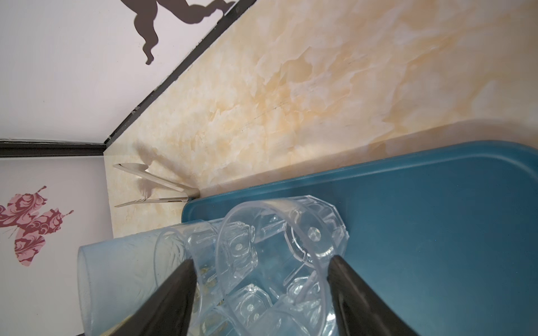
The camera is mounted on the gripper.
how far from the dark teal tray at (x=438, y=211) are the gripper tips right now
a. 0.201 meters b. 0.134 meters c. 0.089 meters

b

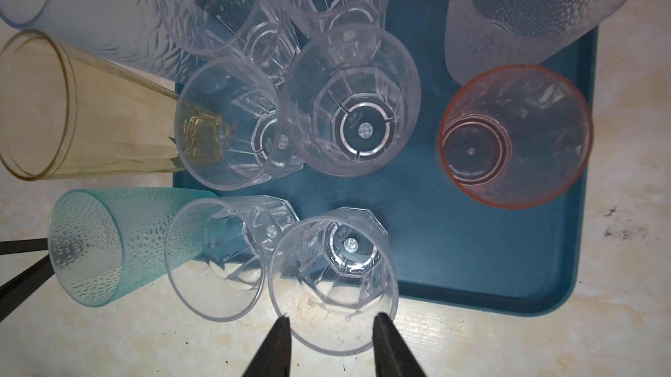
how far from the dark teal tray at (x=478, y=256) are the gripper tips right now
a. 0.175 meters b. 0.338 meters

a

